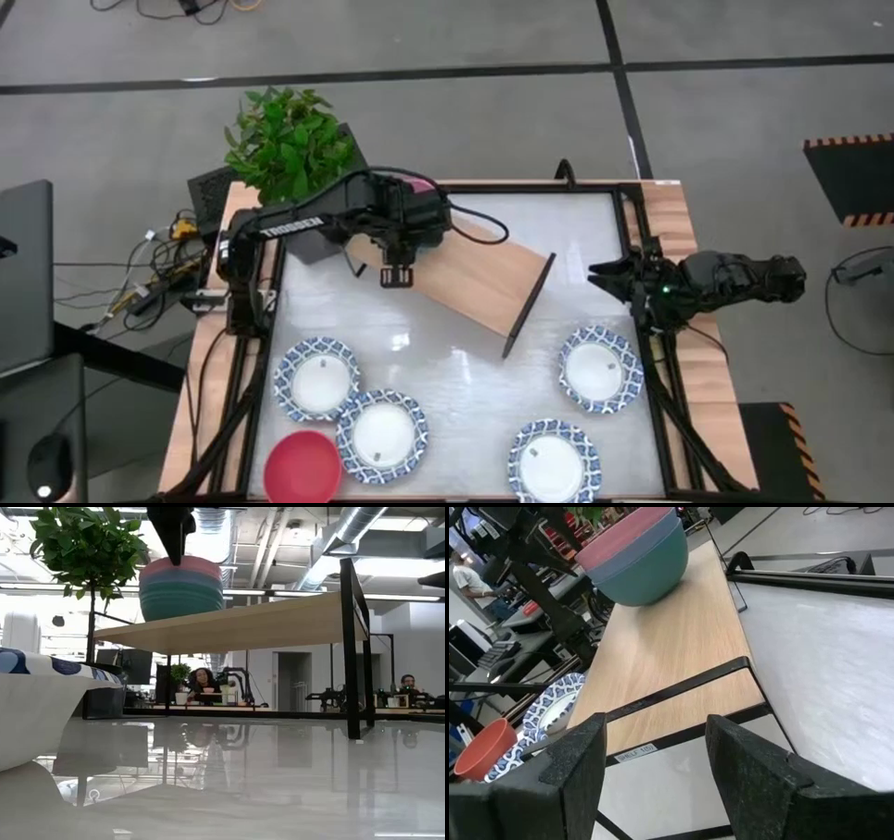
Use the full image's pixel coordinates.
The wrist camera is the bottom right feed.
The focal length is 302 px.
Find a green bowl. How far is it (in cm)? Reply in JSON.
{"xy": [648, 562], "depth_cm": 43.6}
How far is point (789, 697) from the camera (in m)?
0.398
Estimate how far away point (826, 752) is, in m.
0.315
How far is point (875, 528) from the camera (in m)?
2.031
